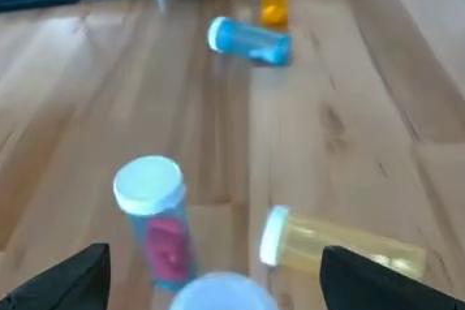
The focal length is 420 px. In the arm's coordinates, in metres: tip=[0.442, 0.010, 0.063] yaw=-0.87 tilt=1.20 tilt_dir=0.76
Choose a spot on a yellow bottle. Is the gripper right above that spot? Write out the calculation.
Yellow bottle: pixel (297, 236)
Spot straight below the gripper: (230, 293)
Error right in the image ≈ 0.029 m
Error up in the image ≈ 0.055 m
Image right, in the arm's axes = (cos(yaw), sin(yaw)) = (cos(-0.87), sin(-0.87)) = (0.645, -0.764)
Image up, in the arm's axes = (-sin(yaw), cos(yaw)) = (0.764, 0.645)
Move = error right × image right + error up × image up = 0.029 × (0.645, -0.764) + 0.055 × (0.764, 0.645) = (0.061, 0.013) m
Goal = tip + move = (0.442, 0.010) + (0.061, 0.013) = (0.503, 0.023) m
Length of the move = √(0.061² + 0.013²) = 0.062 m
Lined up (within 0.02 m)? 0.062 ≥ 0.02, so no
